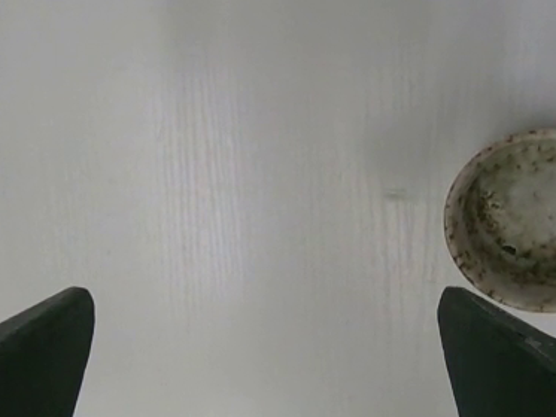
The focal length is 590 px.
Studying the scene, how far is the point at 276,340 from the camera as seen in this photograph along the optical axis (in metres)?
0.322

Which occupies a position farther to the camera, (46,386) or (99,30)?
(99,30)

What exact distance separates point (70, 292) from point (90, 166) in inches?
8.59

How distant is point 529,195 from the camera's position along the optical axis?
0.824 feet

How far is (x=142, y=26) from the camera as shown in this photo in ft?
1.004

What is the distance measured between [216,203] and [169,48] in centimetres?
8.4

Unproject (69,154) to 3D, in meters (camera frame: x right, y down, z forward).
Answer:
(-0.123, -0.032, 0.344)

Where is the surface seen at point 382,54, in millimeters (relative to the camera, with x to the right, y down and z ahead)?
(47, -69, 263)

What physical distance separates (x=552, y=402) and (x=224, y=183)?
0.236 metres

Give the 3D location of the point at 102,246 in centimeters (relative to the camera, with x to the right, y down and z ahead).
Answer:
(-10.6, 2.3, 35.2)

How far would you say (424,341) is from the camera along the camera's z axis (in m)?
0.289

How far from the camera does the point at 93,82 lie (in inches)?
12.85

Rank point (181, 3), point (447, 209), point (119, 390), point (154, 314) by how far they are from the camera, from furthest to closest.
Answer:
point (119, 390)
point (154, 314)
point (181, 3)
point (447, 209)

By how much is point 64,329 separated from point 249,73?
189 millimetres

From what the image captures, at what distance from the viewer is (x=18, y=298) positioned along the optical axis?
39.1 cm

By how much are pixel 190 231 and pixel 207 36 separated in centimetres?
10.5

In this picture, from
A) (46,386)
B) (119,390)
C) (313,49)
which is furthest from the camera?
(119,390)

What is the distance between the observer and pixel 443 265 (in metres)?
0.276

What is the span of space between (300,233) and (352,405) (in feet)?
0.326

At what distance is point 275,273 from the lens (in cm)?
31.1

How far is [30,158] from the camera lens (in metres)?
0.357

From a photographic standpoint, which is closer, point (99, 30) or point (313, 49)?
point (313, 49)

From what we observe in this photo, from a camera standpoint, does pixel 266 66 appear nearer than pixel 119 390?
Yes
